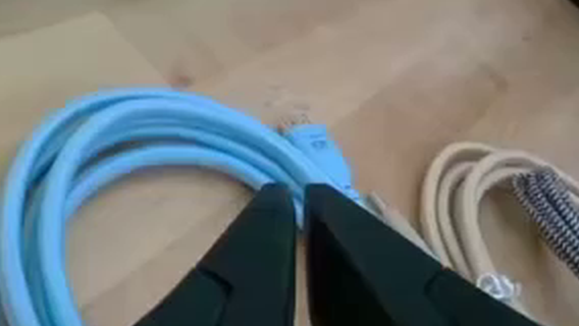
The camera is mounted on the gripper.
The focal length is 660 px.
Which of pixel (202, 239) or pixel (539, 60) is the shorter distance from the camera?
pixel (202, 239)
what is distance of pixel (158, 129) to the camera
about 22.5 centimetres
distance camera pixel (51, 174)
about 18.2 centimetres
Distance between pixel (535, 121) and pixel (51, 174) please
about 33.4 centimetres
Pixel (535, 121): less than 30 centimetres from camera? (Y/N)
N
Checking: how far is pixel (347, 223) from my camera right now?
about 9.1 centimetres
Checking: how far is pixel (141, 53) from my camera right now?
about 25.5 centimetres
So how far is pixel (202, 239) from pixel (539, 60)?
about 38.1 centimetres
